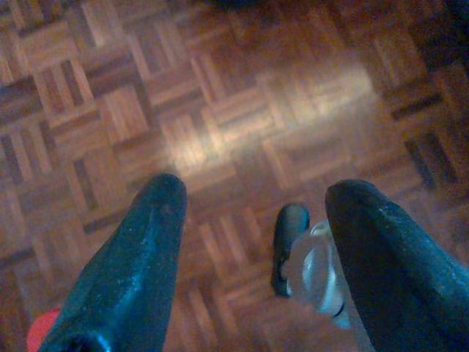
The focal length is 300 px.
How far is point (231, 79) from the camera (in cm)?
70.3
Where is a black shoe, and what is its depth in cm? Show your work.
Pixel: (292, 224)
Edge pixels: (278, 295), (296, 204)
Size in pixels = sqrt((296 - 278)^2 + (295 - 204)^2) = 93 px
Physical size ≈ 19.6 cm
Depth = focal length * physical size / size in pixels = 300 * 19.6 / 93 = 63.2 cm
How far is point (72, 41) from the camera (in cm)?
75.1
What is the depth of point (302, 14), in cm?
70.3
